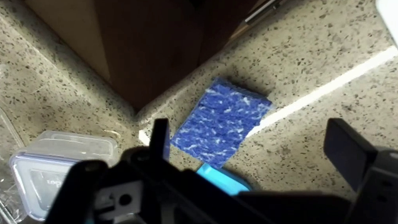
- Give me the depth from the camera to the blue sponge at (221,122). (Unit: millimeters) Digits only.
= 297
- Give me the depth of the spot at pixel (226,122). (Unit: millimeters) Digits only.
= 298
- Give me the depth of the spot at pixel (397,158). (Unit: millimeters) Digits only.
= 117
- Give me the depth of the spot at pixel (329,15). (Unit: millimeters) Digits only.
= 254
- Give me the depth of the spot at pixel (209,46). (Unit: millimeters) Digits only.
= 484
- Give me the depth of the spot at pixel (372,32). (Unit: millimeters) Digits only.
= 258
